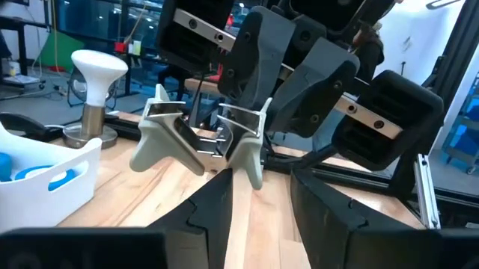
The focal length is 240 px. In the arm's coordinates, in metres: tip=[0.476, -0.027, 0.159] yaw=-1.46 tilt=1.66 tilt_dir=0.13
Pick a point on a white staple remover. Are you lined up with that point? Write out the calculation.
White staple remover: at (200, 142)
Spot straight below the gripper: (263, 178)
Offset right in the picture: about -0.030 m
Offset up in the picture: about -0.002 m
Picture right, in the arm's axes = (cos(yaw), sin(yaw)) = (cos(-1.46), sin(-1.46)) = (0.111, -0.994)
Picture up, in the arm's axes = (-sin(yaw), cos(yaw)) = (0.994, 0.111)
Move = offset right * picture right + offset up * picture up = -0.030 * (0.111, -0.994) + (-0.002) * (0.994, 0.111) = (-0.005, 0.030) m
Target = tip + move = (0.476, -0.027) + (-0.005, 0.030) = (0.471, 0.003) m
Length of the move = sqrt((-0.005)^2 + 0.030^2) = 0.030 m
Lined up (within 0.02 m)? 0.030 >= 0.02, so no
